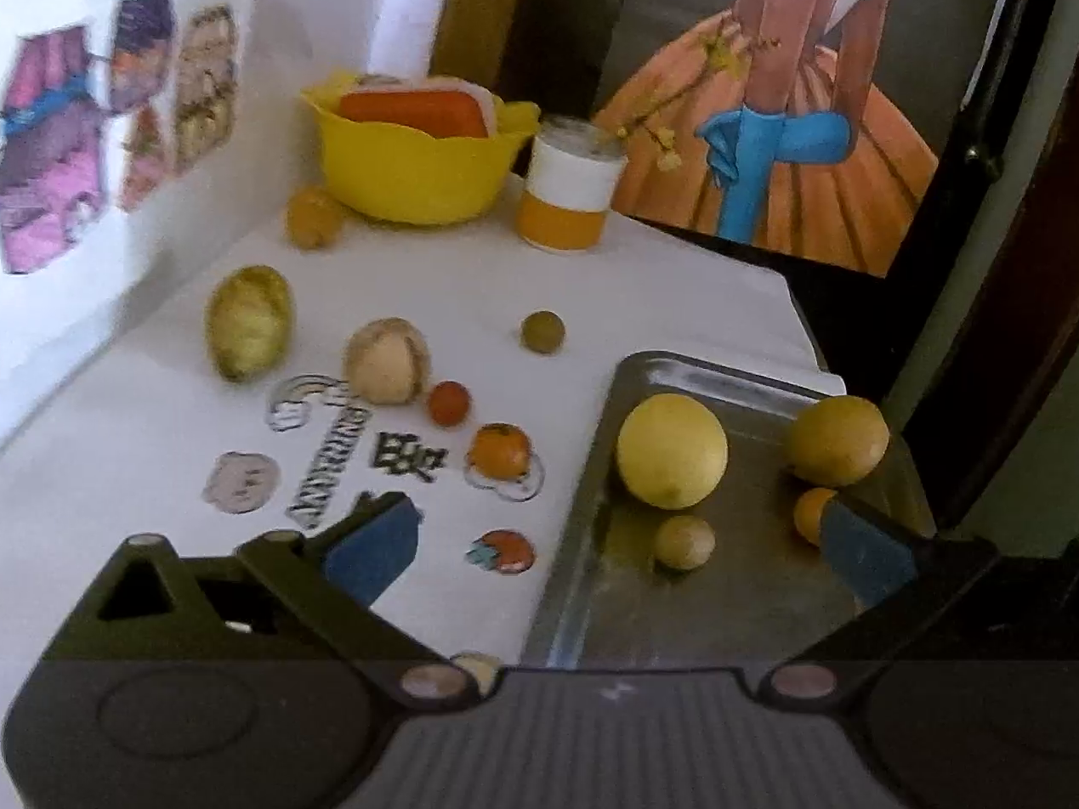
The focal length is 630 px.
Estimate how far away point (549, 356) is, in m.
0.416
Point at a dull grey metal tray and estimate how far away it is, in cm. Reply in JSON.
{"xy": [766, 594], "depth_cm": 28.4}
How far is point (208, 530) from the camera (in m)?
0.222
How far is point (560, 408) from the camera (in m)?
0.374
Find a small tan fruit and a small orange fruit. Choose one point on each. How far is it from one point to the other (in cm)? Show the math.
Small tan fruit: pixel (389, 352), depth ~ 31.2 cm
Small orange fruit: pixel (502, 452), depth ~ 30.1 cm
Offset in the image plane ~ 7.9 cm
Depth offset = 31.2 - 30.1 = 1.1 cm
Straight-line distance = sqrt(offset in the image plane**2 + depth offset**2) = sqrt(7.9**2 + 1.1**2) = 8.0 cm
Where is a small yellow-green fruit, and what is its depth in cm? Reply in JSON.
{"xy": [252, 306], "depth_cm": 29.2}
